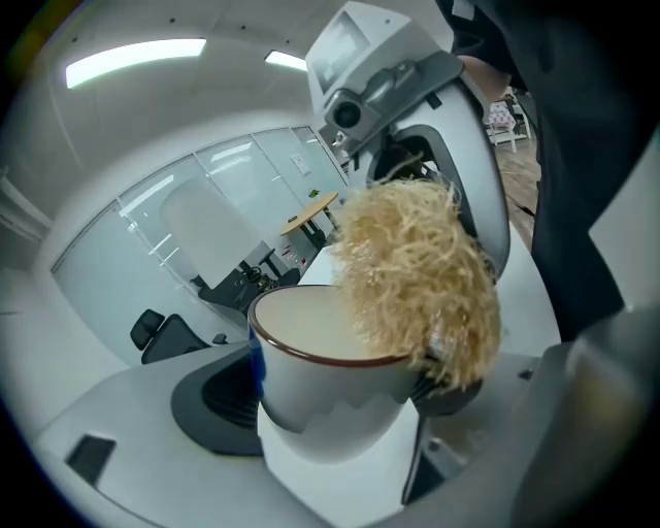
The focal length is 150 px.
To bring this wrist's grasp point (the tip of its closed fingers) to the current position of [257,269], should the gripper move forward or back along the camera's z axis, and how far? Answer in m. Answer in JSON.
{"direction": "forward", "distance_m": 0.219}

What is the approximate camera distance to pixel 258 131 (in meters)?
2.19

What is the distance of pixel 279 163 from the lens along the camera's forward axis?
8.277 feet

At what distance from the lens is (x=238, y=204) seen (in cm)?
191.1

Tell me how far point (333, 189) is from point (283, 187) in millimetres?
1549

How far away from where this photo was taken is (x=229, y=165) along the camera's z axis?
5.974 feet

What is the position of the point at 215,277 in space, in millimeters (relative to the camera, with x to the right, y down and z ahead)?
(-199, 26, 229)

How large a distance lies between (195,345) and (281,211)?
214.9cm

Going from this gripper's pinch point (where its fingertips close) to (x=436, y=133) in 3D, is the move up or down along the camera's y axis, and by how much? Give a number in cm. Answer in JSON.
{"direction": "up", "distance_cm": 13.1}

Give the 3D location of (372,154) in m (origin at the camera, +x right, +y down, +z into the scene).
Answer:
(0.032, -0.086, 0.106)

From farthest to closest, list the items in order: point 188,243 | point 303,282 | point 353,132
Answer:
point 303,282 > point 188,243 > point 353,132

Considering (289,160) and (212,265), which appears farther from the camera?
(289,160)

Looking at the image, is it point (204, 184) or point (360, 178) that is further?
point (204, 184)

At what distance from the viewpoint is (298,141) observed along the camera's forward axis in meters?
2.96

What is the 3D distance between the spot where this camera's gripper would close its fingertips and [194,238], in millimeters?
267

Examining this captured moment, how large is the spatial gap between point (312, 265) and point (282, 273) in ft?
5.97

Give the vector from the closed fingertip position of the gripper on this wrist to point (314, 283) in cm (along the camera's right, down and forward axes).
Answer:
(-6.6, 1.2, 38.7)

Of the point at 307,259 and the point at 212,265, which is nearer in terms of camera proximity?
the point at 212,265

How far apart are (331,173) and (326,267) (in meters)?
3.97

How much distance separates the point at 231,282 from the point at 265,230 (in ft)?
3.40

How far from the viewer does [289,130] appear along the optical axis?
2.77 meters

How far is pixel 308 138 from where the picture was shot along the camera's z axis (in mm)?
3255

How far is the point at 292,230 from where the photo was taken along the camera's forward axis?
1.81 meters

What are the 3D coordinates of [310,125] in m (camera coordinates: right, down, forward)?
(-0.572, -3.743, 3.398)

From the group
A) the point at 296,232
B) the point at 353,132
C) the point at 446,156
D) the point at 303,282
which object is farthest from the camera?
the point at 296,232

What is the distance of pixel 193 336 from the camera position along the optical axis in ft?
3.27

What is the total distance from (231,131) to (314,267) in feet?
9.59
